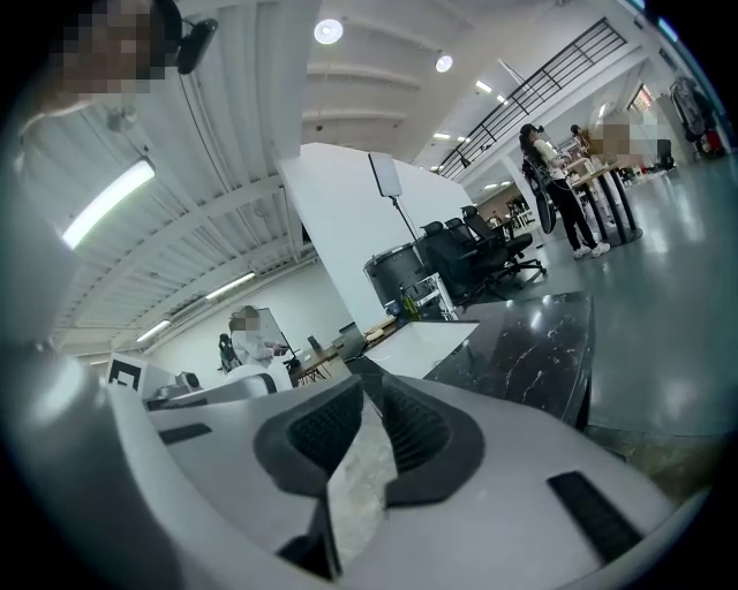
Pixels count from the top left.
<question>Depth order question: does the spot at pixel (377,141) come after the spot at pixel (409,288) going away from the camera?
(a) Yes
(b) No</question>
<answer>a</answer>
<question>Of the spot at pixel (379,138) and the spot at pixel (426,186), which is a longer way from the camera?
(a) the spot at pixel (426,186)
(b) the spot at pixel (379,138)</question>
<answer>b</answer>
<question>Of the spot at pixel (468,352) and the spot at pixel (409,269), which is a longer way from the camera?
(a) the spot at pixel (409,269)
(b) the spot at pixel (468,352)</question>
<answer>a</answer>
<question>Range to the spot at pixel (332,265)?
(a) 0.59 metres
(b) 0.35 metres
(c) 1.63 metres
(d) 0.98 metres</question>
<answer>c</answer>
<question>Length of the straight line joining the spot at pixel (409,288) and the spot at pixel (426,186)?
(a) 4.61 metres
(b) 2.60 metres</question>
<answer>b</answer>
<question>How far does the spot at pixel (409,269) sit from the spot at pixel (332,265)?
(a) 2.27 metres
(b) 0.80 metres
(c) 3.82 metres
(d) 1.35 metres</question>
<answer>b</answer>
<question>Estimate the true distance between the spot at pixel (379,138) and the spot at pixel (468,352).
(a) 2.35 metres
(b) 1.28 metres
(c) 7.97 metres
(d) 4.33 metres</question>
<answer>c</answer>
